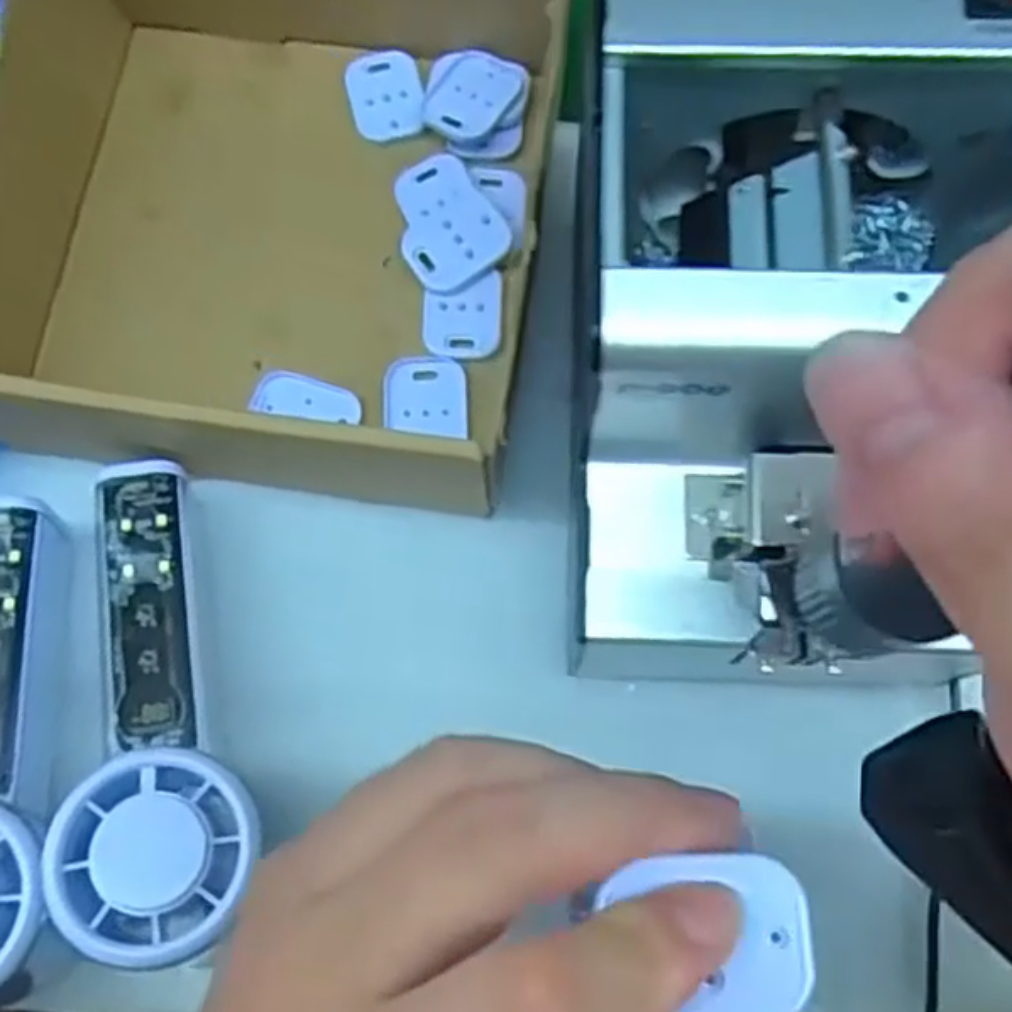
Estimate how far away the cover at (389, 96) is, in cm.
41.6
